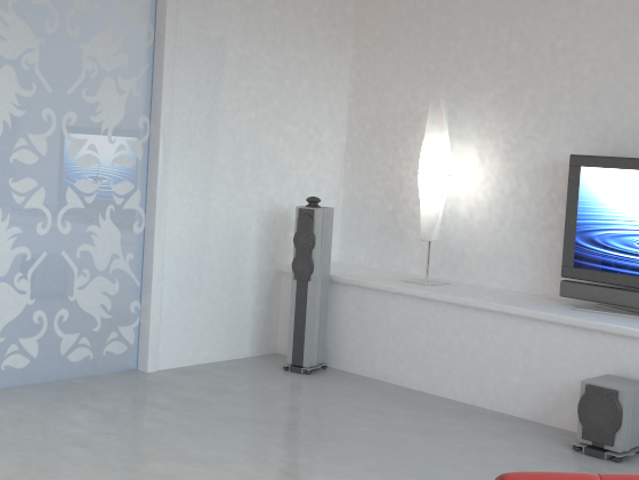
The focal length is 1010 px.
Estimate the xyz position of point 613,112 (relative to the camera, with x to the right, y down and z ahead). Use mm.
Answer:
(1808, -783, 6194)

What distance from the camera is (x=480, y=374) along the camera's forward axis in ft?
20.3

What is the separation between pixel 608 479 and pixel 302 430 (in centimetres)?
293

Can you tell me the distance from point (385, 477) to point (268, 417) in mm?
1086

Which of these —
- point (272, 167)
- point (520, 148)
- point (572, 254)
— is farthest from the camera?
point (272, 167)

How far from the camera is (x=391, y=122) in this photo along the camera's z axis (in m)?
7.41

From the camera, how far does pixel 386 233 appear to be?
24.5 feet

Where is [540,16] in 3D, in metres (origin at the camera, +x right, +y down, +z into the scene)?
(1.44, -1.45, 6.53)

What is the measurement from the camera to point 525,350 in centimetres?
598

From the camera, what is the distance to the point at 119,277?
6457 mm

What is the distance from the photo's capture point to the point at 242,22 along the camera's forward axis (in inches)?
269

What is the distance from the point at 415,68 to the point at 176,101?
1807 millimetres

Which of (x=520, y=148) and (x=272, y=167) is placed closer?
(x=520, y=148)

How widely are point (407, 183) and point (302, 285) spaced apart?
1166 millimetres

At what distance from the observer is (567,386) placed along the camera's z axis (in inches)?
228

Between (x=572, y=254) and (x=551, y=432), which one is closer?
(x=551, y=432)

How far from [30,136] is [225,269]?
5.60ft

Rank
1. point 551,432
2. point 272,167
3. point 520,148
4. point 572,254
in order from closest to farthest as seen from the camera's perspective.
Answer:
1. point 551,432
2. point 572,254
3. point 520,148
4. point 272,167

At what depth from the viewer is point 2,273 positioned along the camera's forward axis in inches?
231

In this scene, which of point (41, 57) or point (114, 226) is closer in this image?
point (41, 57)

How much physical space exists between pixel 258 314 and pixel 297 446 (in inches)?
85.3

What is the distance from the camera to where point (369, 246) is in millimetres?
7589

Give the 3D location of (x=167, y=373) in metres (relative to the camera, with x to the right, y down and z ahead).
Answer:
(-0.99, 0.86, 6.59)
